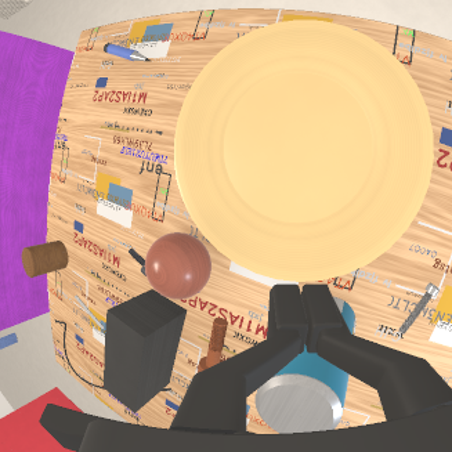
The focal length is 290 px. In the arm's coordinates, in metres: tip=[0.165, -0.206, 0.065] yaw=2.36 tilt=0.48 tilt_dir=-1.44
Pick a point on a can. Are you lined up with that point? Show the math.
Can: at (306, 390)
Where the gripper would land: (340, 229)
Gap right in the image ≈ 0.001 m
Gap up in the image ≈ -0.071 m
Image right, in the arm's axes = (cos(yaw), sin(yaw)) = (cos(2.36), sin(2.36)) = (-0.710, 0.704)
Image up, in the arm's axes = (-sin(yaw), cos(yaw)) = (-0.704, -0.710)
Move = gap right · image right + gap up · image up = 0.001 · (-0.710, 0.704) + (-0.071) · (-0.704, -0.710) = (0.049, 0.051) m
Goal = tip + move = (0.165, -0.206) + (0.049, 0.051) = (0.214, -0.155) m
Length of the move = √(0.049² + 0.051²) = 0.071 m
Lined up (within 0.02 m)? 0.071 ≥ 0.02, so no
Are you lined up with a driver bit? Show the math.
Driver bit: at (89, 313)
Where the gripper would land: (340, 229)
Gap right in the image ≈ -0.359 m
Gap up in the image ≈ -0.162 m
Image right, in the arm's axes = (cos(yaw), sin(yaw)) = (cos(2.36), sin(2.36)) = (-0.710, 0.704)
Image up, in the arm's axes = (-sin(yaw), cos(yaw)) = (-0.704, -0.710)
Move = gap right · image right + gap up · image up = -0.359 · (-0.710, 0.704) + (-0.162) · (-0.704, -0.710) = (0.369, -0.138) m
Goal = tip + move = (0.165, -0.206) + (0.369, -0.138) = (0.534, -0.344) m
Length of the move = √(0.369² + (-0.138)²) = 0.394 m
Lined up (within 0.02 m)? 0.394 ≥ 0.02, so no
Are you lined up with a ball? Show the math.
Ball: at (177, 266)
Where the gripper would land: (340, 229)
Gap right in the image ≈ -0.131 m
Gap up in the image ≈ -0.036 m
Image right, in the arm's axes = (cos(yaw), sin(yaw)) = (cos(2.36), sin(2.36)) = (-0.710, 0.704)
Image up, in the arm's axes = (-sin(yaw), cos(yaw)) = (-0.704, -0.710)
Move = gap right · image right + gap up · image up = -0.131 · (-0.710, 0.704) + (-0.036) · (-0.704, -0.710) = (0.118, -0.067) m
Goal = tip + move = (0.165, -0.206) + (0.118, -0.067) = (0.283, -0.273) m
Length of the move = √(0.118² + (-0.067)²) = 0.136 m
Lined up (within 0.02 m)? 0.136 ≥ 0.02, so no
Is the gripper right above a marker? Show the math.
Marker: at (125, 53)
Where the gripper would land: (340, 229)
Gap right in the image ≈ -0.255 m
Gap up in the image ≈ 0.207 m
Image right, in the arm's axes = (cos(yaw), sin(yaw)) = (cos(2.36), sin(2.36)) = (-0.710, 0.704)
Image up, in the arm's axes = (-sin(yaw), cos(yaw)) = (-0.704, -0.710)
Move = gap right · image right + gap up · image up = -0.255 · (-0.710, 0.704) + 0.207 · (-0.704, -0.710) = (0.035, -0.326) m
Goal = tip + move = (0.165, -0.206) + (0.035, -0.326) = (0.200, -0.532) m
Length of the move = √(0.035² + (-0.326)²) = 0.328 m
Lined up (within 0.02 m)? 0.328 ≥ 0.02, so no
